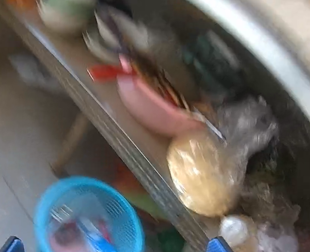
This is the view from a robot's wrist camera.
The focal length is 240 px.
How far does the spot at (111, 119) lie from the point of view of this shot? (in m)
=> I'd say 0.509m.
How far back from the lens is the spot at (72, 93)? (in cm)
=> Maybe 55.3cm.
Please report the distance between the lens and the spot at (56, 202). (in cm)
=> The camera is 48.0cm from the spot at (56, 202).
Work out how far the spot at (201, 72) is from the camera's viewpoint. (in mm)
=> Close to 694mm.
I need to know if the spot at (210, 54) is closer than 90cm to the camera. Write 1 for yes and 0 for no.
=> 1
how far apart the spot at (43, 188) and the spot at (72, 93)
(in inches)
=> approx 13.1in
